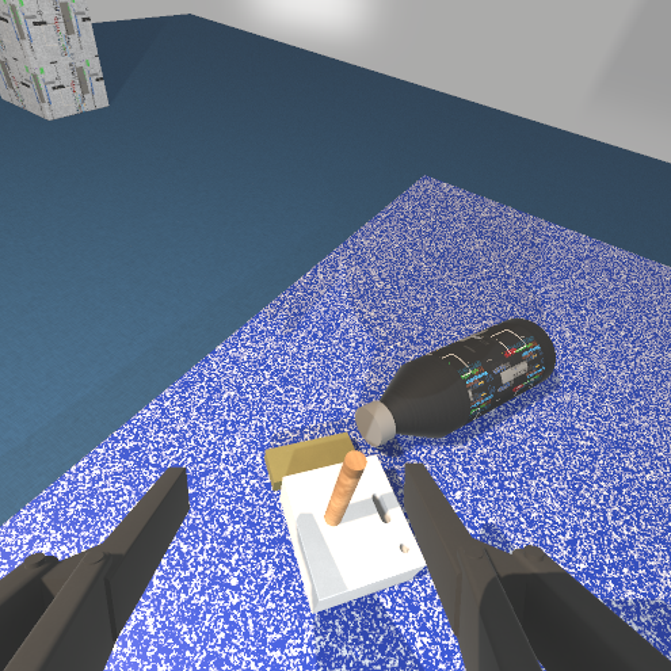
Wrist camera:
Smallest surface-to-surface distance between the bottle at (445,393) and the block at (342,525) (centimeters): 1cm
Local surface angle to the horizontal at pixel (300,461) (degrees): 0°
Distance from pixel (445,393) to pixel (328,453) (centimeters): 9cm
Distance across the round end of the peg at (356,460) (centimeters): 1cm
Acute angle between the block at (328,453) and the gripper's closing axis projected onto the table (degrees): 18°
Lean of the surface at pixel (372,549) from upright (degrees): 90°
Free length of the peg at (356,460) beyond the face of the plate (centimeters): 7cm
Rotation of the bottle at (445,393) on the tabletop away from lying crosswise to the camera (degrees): 34°
